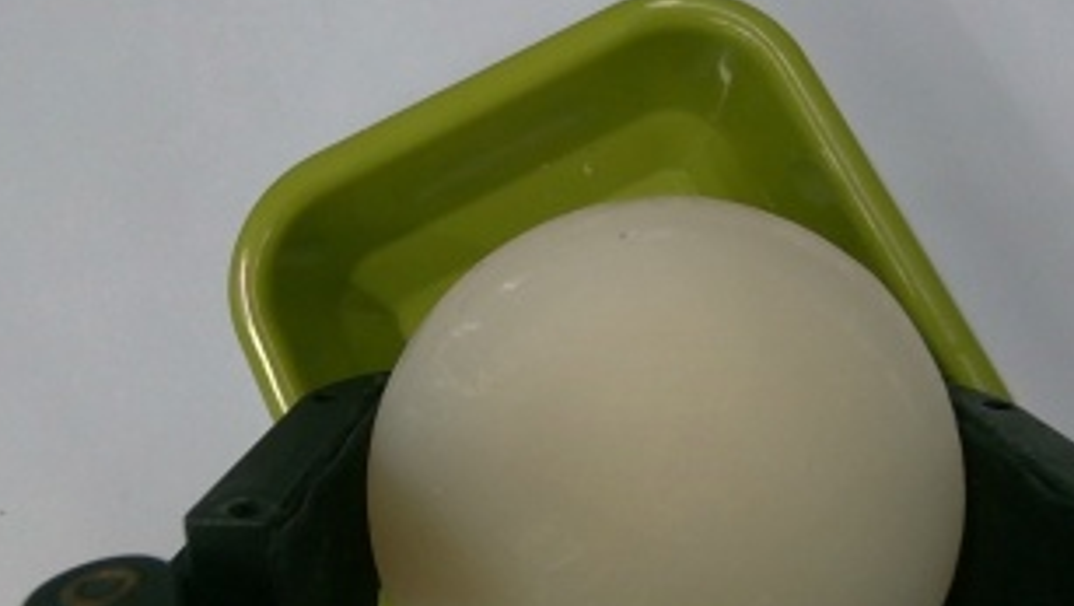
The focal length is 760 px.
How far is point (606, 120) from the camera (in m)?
0.125
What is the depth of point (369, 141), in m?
0.113
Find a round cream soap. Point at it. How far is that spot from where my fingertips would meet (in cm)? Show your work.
Where the fingertips would meet: at (632, 408), depth ~ 11.2 cm
Round cream soap: at (669, 485), depth ~ 7.1 cm
Ahead = object depth - fingertip depth = 7.1 - 11.2 = -4.1 cm
Right of the fingertips ~ 0.0 cm
Down from the fingertips ~ 0.5 cm
Straight-line distance = sqrt(ahead**2 + right**2 + down**2) = sqrt((-4.1)**2 + 0.0**2 + 0.5**2) = 4.1 cm
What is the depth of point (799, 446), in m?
0.071
